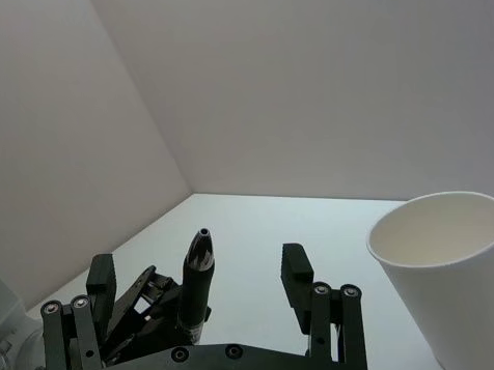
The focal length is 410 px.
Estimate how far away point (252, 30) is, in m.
0.585
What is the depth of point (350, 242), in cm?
50.3
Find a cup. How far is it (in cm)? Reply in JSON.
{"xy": [450, 277], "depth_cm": 23.8}
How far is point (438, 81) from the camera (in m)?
0.422
